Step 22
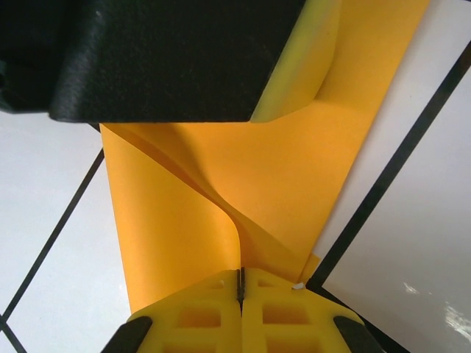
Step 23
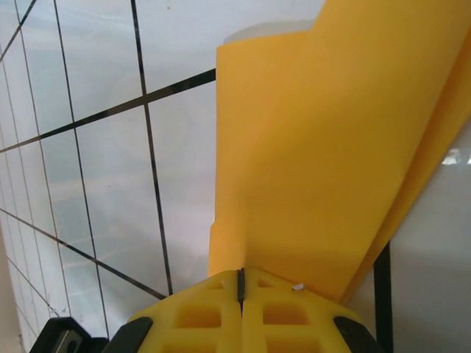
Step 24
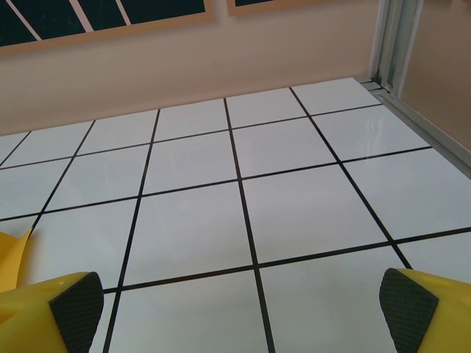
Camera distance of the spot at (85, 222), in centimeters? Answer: Somewhere near 26.8 centimetres.
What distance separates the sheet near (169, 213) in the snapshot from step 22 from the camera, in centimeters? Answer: It's roughly 10.8 centimetres from the lens.
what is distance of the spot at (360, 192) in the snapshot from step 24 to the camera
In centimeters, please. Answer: Looks like 25.3 centimetres.
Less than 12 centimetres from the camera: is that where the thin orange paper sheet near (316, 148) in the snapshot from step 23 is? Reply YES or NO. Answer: YES
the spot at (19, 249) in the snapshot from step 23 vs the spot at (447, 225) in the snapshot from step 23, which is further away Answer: the spot at (19, 249) in the snapshot from step 23
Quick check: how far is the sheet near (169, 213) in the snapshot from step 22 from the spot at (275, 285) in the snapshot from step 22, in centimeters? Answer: My estimate is 4.9 centimetres.
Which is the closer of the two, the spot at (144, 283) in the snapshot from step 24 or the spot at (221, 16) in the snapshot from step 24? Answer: Going with the spot at (144, 283) in the snapshot from step 24.
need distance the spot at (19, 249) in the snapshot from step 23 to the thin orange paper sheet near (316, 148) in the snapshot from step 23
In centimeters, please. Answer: Straight line: 54.0 centimetres.
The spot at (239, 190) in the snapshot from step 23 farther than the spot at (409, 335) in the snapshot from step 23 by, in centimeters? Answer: Depth difference is 2.3 centimetres.
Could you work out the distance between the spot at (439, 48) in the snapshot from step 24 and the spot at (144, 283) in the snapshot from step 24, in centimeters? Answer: About 44.1 centimetres.
